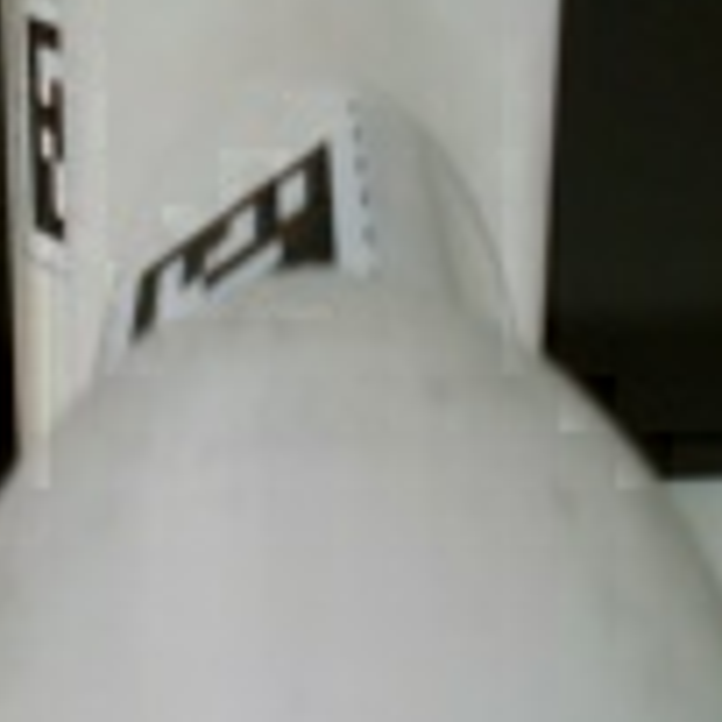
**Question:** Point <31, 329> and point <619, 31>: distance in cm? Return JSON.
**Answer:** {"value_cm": 10.2}

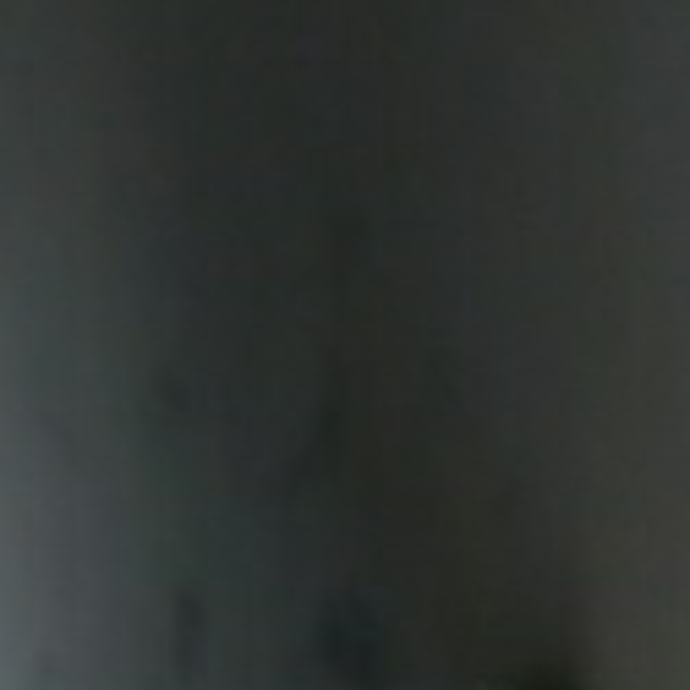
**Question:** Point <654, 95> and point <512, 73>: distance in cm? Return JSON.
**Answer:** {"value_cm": 3.2}

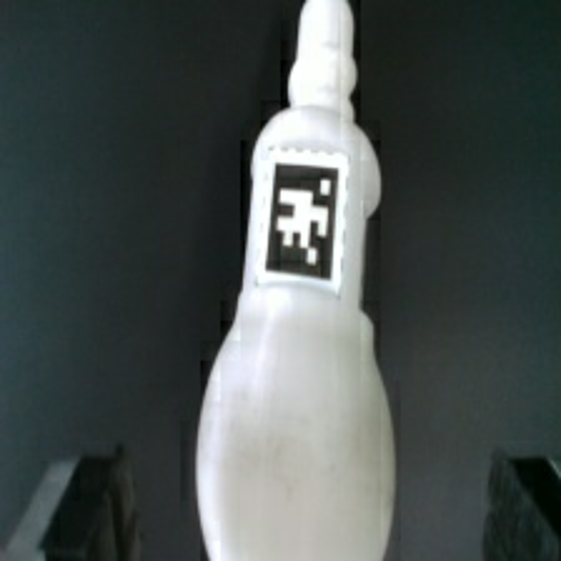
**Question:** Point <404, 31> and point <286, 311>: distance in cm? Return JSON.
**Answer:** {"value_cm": 10.3}

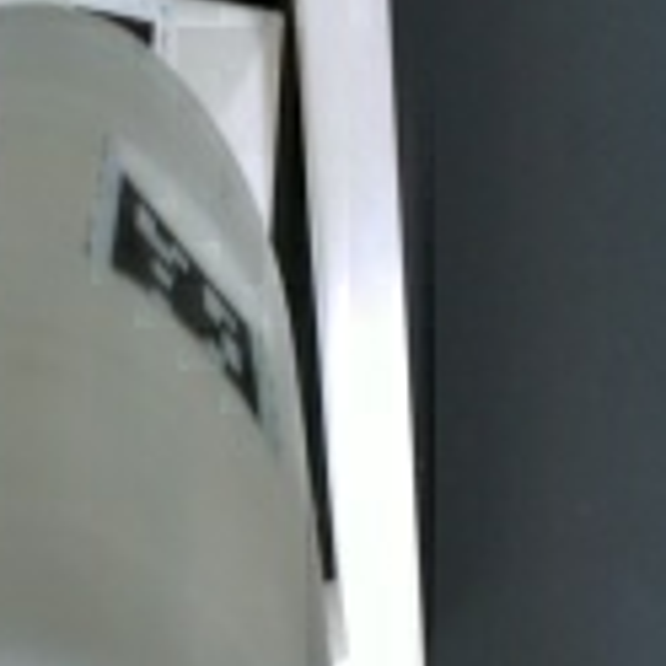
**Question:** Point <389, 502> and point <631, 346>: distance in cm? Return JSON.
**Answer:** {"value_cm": 8.5}

